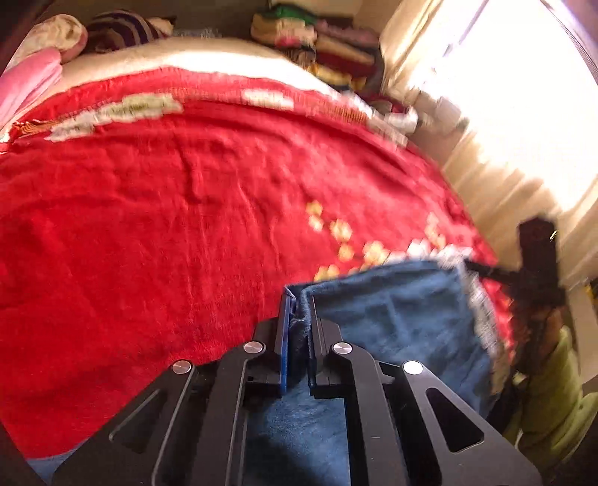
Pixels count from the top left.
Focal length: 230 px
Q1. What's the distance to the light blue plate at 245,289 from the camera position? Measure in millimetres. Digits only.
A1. not in view

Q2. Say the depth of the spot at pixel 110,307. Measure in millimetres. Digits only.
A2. 97

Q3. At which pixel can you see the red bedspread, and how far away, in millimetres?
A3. 168,224, 143 mm

